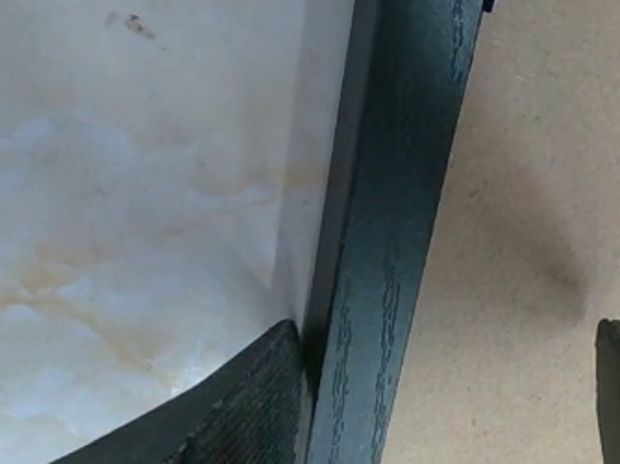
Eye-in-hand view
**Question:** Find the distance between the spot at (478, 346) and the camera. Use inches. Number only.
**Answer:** 6.4

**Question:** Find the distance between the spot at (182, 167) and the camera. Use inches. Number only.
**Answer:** 5.3

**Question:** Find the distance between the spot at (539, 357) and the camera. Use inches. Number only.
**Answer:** 6.6

